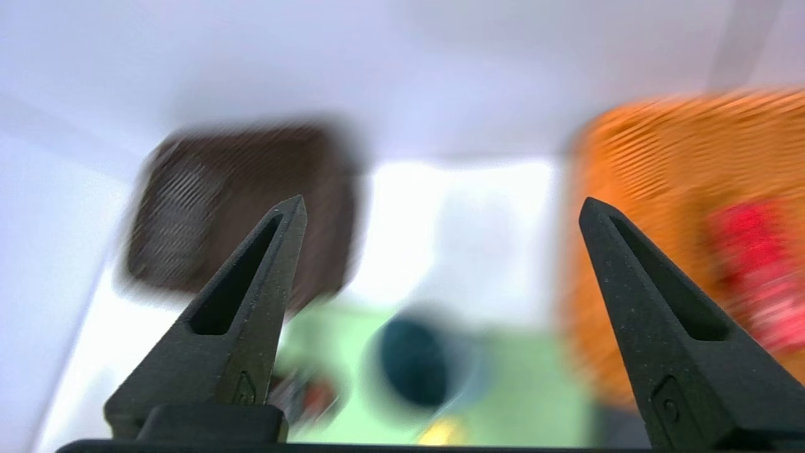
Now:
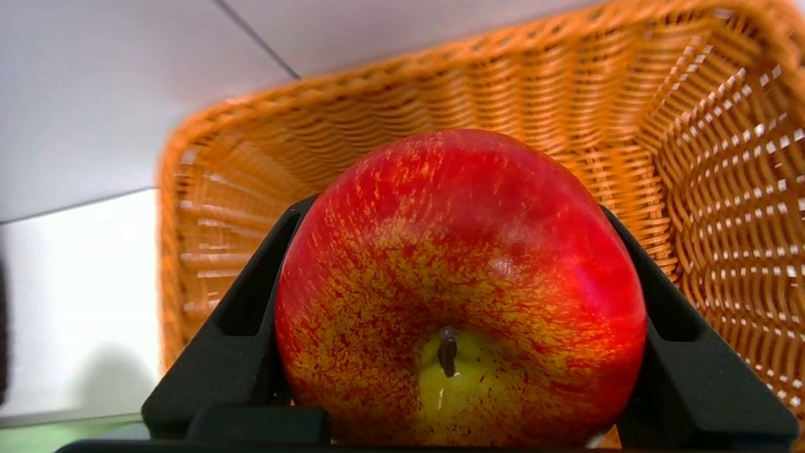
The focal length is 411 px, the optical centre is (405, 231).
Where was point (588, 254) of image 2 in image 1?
out of view
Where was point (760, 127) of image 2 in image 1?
out of view
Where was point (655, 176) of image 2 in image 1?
out of view
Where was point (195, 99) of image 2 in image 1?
[632, 93]
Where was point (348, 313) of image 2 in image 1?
out of view
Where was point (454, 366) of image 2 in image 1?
out of view
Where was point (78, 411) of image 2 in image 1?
[403, 306]
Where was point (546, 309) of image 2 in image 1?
out of view
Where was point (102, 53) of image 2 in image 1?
[621, 50]
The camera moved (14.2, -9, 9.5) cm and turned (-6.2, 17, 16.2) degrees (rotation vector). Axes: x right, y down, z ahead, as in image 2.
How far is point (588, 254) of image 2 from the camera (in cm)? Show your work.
Same point in image 1: out of view, so can't triangulate
Estimated depth ≈ 6.9 cm
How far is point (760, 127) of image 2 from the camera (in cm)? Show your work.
Same point in image 1: out of view, so can't triangulate
Estimated depth ≈ 16.9 cm
